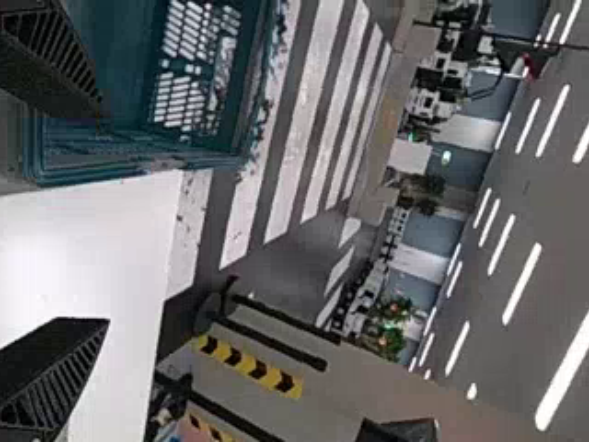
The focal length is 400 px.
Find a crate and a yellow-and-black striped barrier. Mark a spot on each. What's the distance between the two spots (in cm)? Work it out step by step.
Crate: pixel (183, 65), depth ≈ 49.4 cm
Yellow-and-black striped barrier: pixel (271, 376), depth ≈ 255.0 cm
Gap across the image ≈ 121.9 cm
Depth gap = 255.0 - 49.4 = 205.6 cm
Straight-line distance = √(gap across the image² + depth gap²) = √(121.9² + 205.6²) = 239.0 cm
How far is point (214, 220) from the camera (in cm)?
246.8
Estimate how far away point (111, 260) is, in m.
0.572
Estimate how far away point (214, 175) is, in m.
2.298
